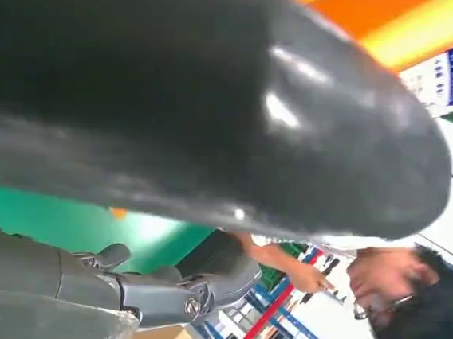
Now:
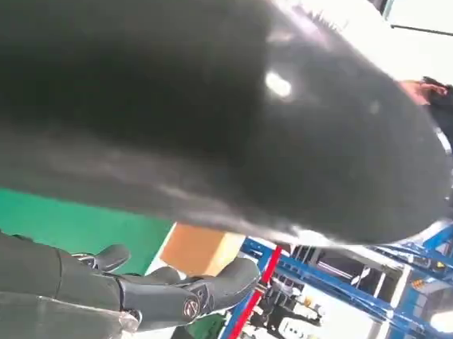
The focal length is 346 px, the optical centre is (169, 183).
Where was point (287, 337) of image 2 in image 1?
out of view
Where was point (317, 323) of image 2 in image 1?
out of view
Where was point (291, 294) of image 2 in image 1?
out of view
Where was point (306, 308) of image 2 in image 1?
out of view
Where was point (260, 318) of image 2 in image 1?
out of view
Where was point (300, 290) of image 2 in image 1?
out of view
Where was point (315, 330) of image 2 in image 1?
out of view
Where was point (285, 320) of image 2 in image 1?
out of view
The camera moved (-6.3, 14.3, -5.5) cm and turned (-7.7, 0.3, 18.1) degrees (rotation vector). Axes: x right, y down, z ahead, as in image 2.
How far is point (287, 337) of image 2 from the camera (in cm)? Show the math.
Match in image 1: out of view, so can't triangulate
Depth ≈ 319.0 cm
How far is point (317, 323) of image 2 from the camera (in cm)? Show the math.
Match in image 1: out of view, so can't triangulate
Depth ≈ 313.5 cm
